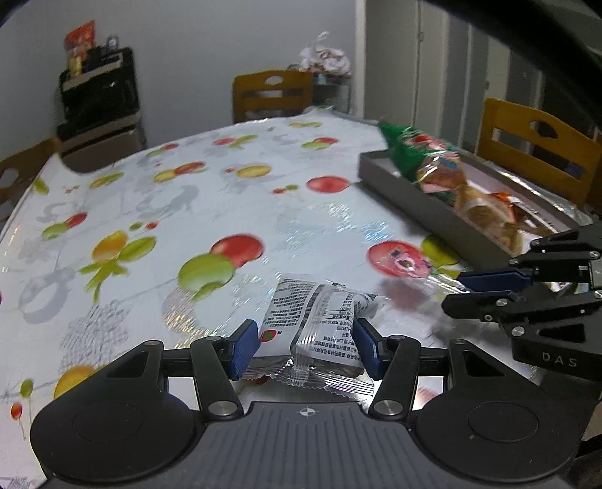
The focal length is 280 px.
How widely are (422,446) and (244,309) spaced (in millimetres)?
180

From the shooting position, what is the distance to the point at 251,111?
1.345m

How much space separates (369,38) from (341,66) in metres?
1.555

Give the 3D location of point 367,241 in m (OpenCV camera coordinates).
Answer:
(0.058, -0.015, 0.274)

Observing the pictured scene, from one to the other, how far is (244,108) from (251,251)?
4.448ft

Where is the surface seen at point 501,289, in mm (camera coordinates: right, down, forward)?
(134, 23, 162)

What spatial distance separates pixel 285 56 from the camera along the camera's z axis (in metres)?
1.278

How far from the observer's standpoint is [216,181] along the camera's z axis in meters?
0.403

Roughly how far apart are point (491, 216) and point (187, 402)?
0.312 meters

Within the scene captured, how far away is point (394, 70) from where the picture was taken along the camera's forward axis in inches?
84.72

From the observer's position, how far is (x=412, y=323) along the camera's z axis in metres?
0.195

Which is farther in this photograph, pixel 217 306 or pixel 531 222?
pixel 531 222

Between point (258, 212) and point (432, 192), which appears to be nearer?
point (432, 192)

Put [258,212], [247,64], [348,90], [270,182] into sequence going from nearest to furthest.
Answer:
[258,212]
[270,182]
[247,64]
[348,90]

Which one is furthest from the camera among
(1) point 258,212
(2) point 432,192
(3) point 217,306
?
(1) point 258,212

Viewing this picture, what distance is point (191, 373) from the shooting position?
0.287 feet

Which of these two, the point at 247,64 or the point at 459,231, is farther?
the point at 247,64

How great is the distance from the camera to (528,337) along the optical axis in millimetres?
103

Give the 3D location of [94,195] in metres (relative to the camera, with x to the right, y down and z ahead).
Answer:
(-0.408, -0.117, 0.415)

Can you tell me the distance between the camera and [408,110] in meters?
2.284

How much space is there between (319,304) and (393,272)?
112 mm

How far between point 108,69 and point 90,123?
0.867ft

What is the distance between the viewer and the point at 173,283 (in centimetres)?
23.3
